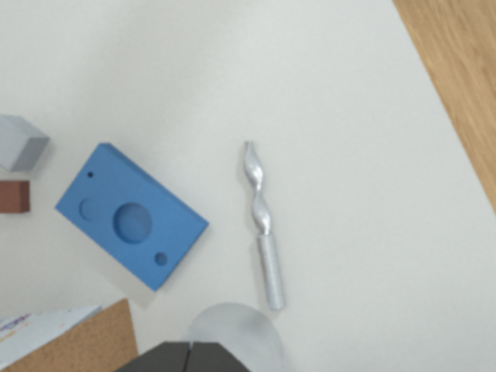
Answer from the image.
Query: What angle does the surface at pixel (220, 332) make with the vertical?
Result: 0 degrees
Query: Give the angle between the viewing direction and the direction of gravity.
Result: 10 degrees
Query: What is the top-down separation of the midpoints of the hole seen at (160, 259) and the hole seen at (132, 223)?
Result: 3 cm
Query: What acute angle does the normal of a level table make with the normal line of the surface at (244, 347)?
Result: 90 degrees
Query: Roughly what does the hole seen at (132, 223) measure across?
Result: 3 cm
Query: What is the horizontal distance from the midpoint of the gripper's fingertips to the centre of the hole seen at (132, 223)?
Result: 9 cm
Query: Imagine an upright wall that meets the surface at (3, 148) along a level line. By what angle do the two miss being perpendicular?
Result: 0 degrees
